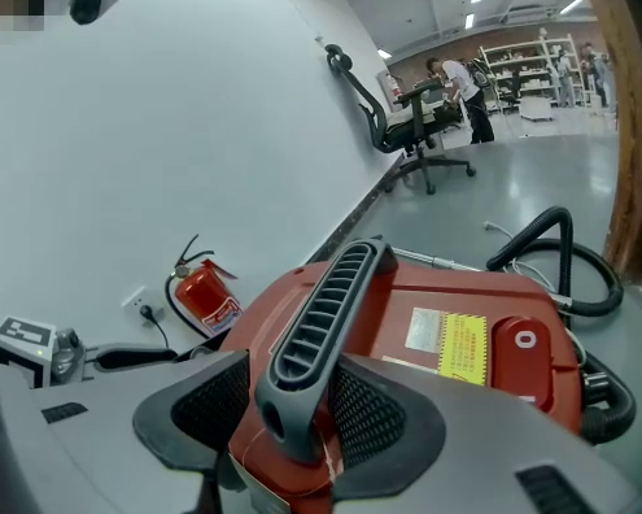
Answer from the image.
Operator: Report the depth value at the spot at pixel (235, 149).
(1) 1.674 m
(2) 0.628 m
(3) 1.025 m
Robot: 2
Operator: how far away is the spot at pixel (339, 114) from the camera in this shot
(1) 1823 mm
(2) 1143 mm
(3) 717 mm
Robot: 2
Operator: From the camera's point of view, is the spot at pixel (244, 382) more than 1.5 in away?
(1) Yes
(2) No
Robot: 1
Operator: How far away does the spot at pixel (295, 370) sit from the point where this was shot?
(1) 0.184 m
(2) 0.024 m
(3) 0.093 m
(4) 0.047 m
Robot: 3
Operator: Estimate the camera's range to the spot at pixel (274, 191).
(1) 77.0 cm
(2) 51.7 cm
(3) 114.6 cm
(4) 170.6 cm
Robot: 1
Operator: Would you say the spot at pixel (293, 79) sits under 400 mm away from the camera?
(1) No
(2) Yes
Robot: 1
